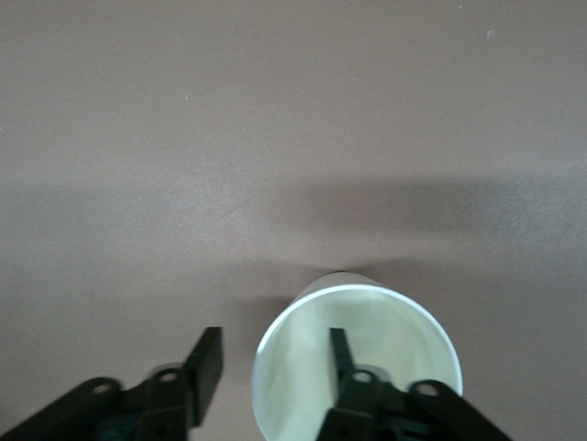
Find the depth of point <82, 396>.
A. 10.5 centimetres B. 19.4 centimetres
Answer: A.
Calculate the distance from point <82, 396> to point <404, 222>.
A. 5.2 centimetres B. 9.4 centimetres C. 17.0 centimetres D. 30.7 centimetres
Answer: C.
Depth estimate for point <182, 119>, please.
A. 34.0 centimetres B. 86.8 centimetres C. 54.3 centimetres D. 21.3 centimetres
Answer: D.
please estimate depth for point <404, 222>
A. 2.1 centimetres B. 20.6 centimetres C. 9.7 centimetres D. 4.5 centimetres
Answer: B.
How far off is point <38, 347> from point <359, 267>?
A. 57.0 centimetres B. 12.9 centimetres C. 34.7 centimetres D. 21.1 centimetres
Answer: D.
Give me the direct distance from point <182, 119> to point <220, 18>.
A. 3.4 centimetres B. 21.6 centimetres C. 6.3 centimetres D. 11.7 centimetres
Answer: C.
